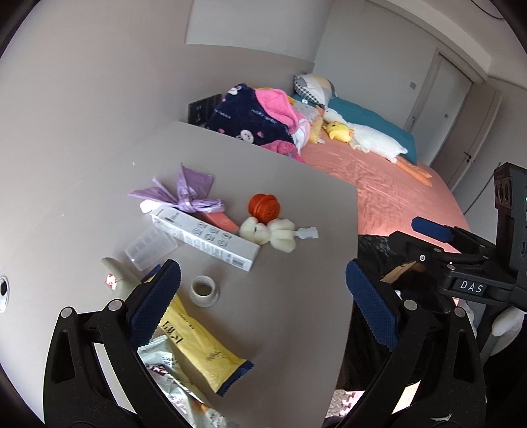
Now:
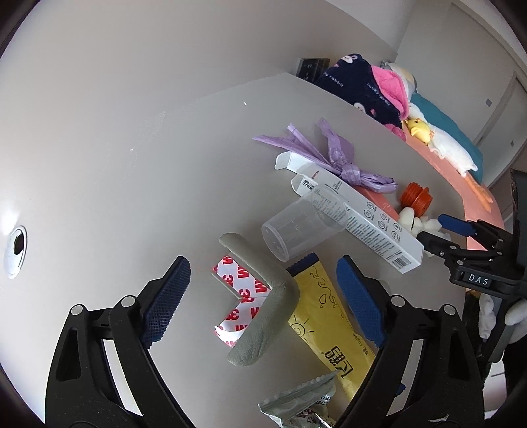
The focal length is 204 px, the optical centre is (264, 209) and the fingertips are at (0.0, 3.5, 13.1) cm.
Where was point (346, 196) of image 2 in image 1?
[181, 222]
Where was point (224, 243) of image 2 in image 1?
[103, 264]
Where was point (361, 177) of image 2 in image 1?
[192, 205]
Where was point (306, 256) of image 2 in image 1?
[155, 267]
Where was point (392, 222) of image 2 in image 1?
[221, 232]
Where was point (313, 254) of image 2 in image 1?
[158, 264]
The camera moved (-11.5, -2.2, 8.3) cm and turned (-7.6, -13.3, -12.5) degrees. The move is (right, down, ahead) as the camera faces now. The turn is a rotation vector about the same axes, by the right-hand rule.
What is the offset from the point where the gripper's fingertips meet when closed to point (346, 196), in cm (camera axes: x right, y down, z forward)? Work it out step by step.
Match in image 1: (181, 222)
Lens distortion: too large to triangulate
Depth by eye: about 16.7 cm
Right of the camera: about 7.1 cm
Down from the camera: about -1.2 cm
From the fingertips = (right, down, depth) - fingertips = (7.1, -1.2, 16.7) - (0.0, 3.5, 13.1) = (7.1, -4.7, 3.6) cm
Between the fingers? no
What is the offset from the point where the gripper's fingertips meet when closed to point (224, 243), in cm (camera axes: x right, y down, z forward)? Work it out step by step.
Match in image 1: (103, 264)
Lens distortion: too large to triangulate
Depth by eye: about 12.2 cm
Right of the camera = (x - centre x) * depth / focal length = (224 - 264) * 12.2 / 204 = -2.4 cm
Down from the camera = (y - centre y) * depth / focal length = (243 - 209) * 12.2 / 204 = 2.0 cm
From the fingertips = (right, down, depth) - fingertips = (-2.4, 2.0, 12.2) - (0.0, 3.5, 13.1) = (-2.4, -1.5, -0.9) cm
Between the fingers? maybe
